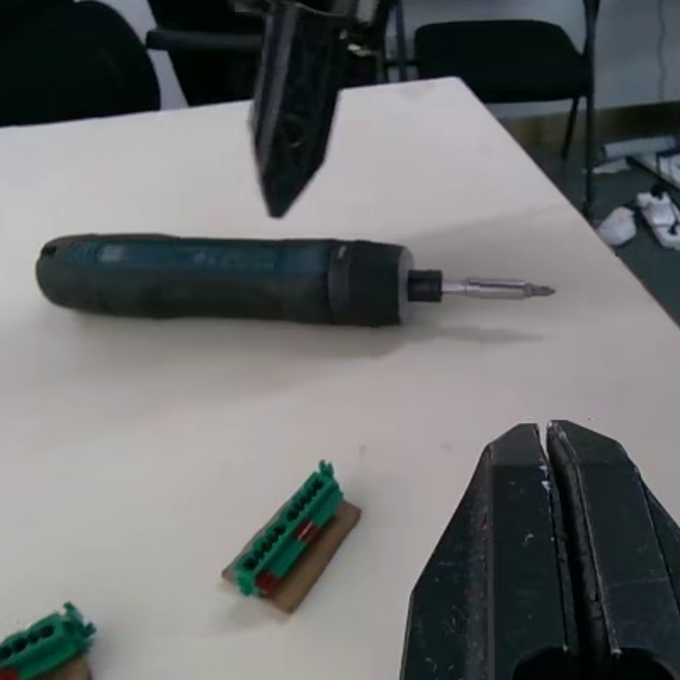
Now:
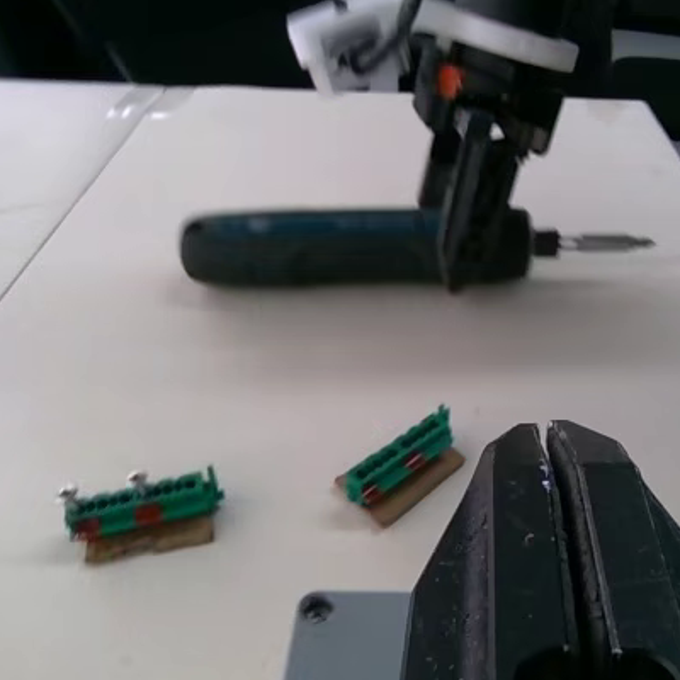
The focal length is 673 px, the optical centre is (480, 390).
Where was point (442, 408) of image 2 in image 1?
[324, 464]
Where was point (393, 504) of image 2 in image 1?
[293, 584]
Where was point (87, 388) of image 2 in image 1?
out of view
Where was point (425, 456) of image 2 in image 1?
[317, 522]
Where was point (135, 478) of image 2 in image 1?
out of view
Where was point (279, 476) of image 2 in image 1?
[156, 585]
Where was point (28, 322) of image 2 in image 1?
out of view
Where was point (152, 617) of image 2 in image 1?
out of view
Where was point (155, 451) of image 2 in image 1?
out of view
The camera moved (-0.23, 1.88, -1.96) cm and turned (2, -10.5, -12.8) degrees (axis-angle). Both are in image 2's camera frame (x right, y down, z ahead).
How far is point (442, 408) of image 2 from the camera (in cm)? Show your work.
Match in image 1: (324, 464)
Lens distortion: small
With the camera's turn undone = (324, 464) rotated by (-2, 10.5, 12.8) degrees = (434, 463)
Shift in y = 463 - 408 = 55 px
Pixels from centre = 463 - 390 = 73 px
Depth = (focal length * move down - pixels from centre * move ahead) / shift = (673 * 1.88 - 73 * (-1.96)) / 55 = (1265.24 - (-143.08)) / 55 = 1408.32 / 55 = 25.6 cm
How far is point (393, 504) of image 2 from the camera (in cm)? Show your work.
Match in image 1: (293, 584)
Lens distortion: small
With the camera's turn undone = (293, 584) rotated by (-2, 10.5, 12.8) degrees = (379, 570)
Shift in y = 570 - 504 = 66 px
Pixels from centre = 570 - 390 = 180 px
Depth = (focal length * move down - pixels from centre * move ahead) / shift = (673 * 1.88 - 180 * (-1.96)) / 66 = (1265.24 - (-352.8)) / 66 = 1618.04 / 66 = 24.5 cm
